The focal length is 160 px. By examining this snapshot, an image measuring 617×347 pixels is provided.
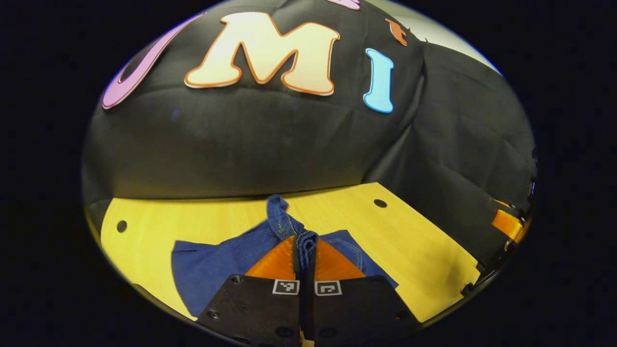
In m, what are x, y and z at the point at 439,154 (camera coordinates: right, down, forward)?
(0.743, -0.145, 0.632)

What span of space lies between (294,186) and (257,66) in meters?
0.387

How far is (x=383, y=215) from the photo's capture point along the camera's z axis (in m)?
0.446

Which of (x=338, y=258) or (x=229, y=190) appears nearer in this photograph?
(x=338, y=258)

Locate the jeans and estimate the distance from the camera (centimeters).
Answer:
(212, 267), 18.0 centimeters

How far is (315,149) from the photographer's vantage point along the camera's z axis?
427 mm

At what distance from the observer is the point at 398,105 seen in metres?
0.477

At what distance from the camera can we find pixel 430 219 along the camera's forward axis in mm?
714

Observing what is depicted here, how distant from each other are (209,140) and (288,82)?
0.222 meters

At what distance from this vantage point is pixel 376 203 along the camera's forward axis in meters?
0.510

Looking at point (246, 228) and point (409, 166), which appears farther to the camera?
point (409, 166)

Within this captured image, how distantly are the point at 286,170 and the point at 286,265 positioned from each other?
13.73 inches

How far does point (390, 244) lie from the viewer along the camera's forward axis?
1.065ft

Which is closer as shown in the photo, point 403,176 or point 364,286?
point 364,286

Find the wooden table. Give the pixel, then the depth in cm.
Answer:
(424,241), 32.7 cm

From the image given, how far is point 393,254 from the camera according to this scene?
0.291 m

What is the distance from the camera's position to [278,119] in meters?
0.328

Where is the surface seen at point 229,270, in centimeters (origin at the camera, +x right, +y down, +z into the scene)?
(-13.0, 17.5, 18.4)

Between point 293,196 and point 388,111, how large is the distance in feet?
1.596
